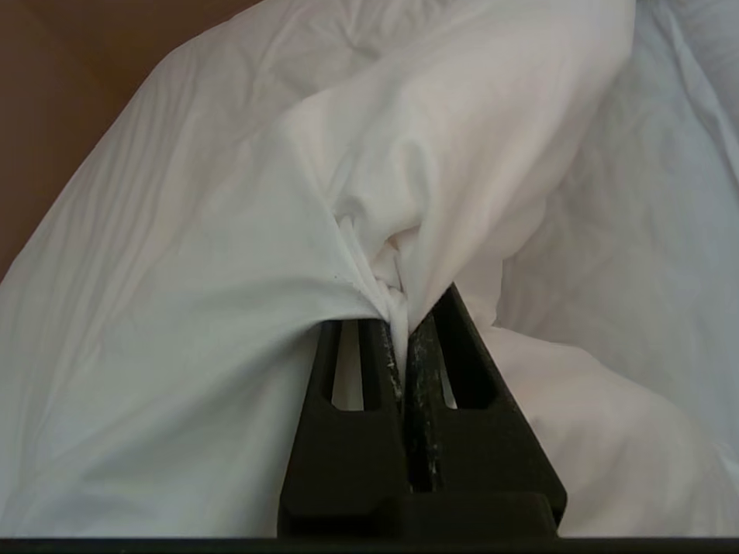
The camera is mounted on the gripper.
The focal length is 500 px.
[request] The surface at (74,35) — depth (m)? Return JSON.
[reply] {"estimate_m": 2.50}
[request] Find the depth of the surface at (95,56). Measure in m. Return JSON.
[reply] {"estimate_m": 2.60}
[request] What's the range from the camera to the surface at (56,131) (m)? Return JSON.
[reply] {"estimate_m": 2.43}
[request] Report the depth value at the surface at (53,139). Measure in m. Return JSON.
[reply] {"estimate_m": 2.41}
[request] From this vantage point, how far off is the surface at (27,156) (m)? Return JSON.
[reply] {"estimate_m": 2.29}
